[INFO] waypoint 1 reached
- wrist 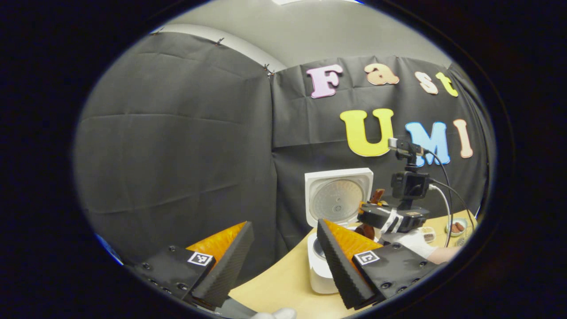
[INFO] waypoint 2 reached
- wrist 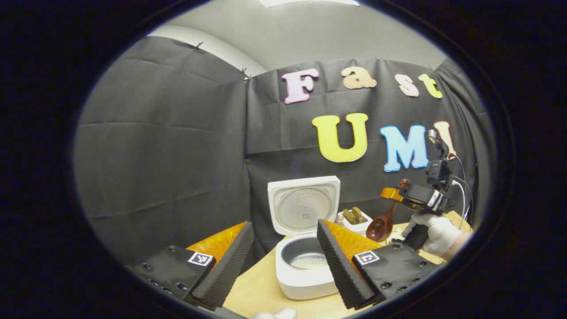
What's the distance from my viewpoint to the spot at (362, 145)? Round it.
78 cm.
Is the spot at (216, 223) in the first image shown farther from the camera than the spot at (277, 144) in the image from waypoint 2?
No.
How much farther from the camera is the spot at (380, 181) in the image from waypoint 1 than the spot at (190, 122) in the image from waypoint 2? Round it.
10 cm.
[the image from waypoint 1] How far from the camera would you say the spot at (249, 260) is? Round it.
74 cm.
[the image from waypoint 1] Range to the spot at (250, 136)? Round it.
91 cm.
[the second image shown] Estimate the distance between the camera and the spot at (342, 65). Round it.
82 cm.
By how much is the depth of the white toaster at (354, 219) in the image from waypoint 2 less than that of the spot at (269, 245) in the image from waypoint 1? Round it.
40 cm.
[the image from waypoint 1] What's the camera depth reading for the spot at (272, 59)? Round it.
218 cm.
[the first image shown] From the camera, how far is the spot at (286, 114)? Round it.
107 cm.
